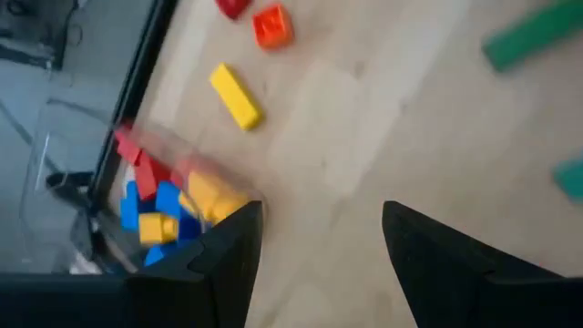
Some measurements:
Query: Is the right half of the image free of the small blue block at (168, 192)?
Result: Yes
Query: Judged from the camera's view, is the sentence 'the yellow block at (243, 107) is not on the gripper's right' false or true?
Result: True
